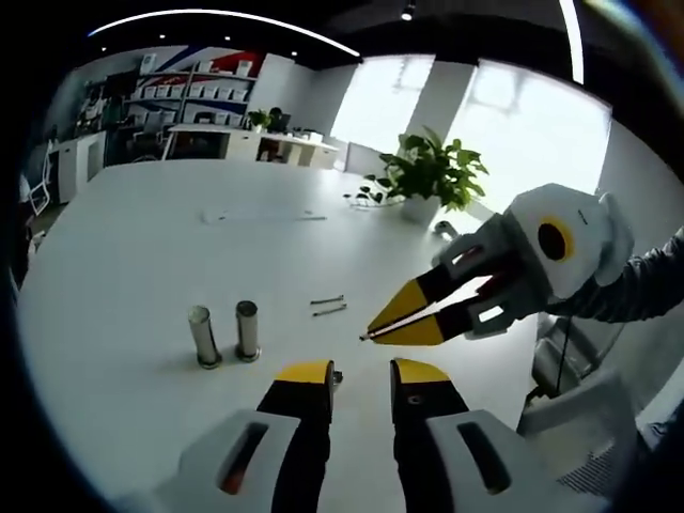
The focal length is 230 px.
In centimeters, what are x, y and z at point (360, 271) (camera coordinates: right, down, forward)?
(0.8, 1.9, 40.5)

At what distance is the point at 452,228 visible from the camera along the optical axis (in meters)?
0.805

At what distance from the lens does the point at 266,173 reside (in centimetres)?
76.2

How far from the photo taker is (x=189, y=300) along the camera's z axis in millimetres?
216

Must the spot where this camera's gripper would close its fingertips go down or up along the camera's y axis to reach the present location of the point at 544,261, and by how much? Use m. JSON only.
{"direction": "up", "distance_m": 0.059}

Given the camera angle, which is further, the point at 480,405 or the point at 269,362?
the point at 480,405

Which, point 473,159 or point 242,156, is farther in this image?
point 242,156

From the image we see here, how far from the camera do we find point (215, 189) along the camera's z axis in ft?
1.655

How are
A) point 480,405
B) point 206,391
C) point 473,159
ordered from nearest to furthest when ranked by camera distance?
point 206,391
point 480,405
point 473,159

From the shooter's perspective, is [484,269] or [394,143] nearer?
[484,269]

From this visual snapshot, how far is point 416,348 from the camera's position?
28.6 cm

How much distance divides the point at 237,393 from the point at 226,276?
6.70 inches

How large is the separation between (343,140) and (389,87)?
136.0cm

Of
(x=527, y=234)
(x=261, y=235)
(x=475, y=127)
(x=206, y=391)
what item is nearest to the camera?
(x=527, y=234)

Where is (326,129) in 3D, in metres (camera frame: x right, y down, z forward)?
(-0.623, -2.732, 4.122)

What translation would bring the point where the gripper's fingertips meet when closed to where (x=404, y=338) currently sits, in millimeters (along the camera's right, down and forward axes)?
(29, -6, 31)

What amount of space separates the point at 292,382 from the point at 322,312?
212mm

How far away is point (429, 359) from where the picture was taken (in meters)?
0.275

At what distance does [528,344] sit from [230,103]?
18.274 ft

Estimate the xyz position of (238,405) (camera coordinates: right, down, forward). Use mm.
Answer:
(-103, 126, 149)

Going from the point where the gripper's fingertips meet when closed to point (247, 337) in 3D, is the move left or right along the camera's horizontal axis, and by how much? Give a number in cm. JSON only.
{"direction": "left", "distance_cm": 9.9}

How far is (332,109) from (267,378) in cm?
499.2

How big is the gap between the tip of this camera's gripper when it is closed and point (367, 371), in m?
0.134

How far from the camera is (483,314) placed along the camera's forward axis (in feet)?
0.463

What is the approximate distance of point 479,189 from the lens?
69.1 centimetres

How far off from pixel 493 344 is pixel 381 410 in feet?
0.896

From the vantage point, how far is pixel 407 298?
150 mm
